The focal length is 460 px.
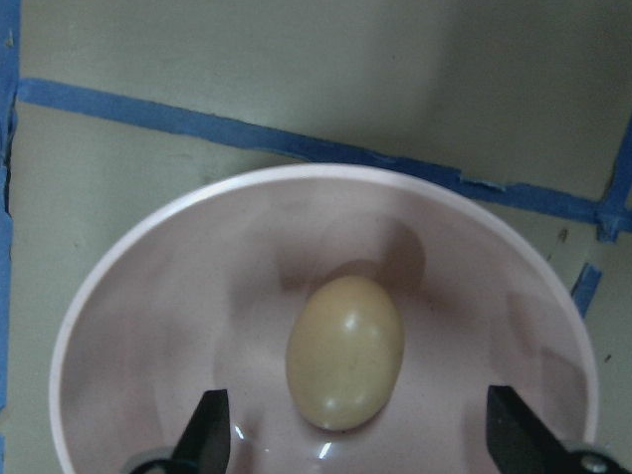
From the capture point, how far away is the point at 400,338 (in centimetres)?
16.4

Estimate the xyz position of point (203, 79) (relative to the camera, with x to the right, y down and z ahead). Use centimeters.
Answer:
(-4.2, -5.8, 17.1)

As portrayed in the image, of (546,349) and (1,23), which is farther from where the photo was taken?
(1,23)

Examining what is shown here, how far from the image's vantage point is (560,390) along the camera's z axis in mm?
137

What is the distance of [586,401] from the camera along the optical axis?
5.12 inches

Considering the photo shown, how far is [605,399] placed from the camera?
203 mm

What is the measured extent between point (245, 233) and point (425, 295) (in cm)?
7.3

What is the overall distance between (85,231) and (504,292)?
0.527 ft

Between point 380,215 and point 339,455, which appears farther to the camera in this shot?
point 339,455

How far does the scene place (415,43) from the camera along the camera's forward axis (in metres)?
0.166

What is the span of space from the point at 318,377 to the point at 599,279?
0.123 m

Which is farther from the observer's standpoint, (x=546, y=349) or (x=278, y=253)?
(x=278, y=253)

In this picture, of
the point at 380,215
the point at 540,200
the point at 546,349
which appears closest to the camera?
the point at 546,349

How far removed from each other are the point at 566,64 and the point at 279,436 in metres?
0.184

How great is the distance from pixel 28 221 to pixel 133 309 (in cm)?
7.3

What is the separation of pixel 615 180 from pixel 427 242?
8.2 cm

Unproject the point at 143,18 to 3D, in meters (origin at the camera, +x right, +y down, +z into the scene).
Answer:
(-0.062, -0.078, 0.166)

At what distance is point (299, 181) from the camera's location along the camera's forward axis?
0.145 metres

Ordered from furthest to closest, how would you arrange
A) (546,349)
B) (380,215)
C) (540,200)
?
(540,200) → (380,215) → (546,349)

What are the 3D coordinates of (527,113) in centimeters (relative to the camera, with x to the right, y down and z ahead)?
(7.9, -4.6, 17.2)

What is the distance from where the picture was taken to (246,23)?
6.53 inches

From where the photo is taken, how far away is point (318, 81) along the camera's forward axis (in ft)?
0.559

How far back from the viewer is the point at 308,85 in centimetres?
17.1
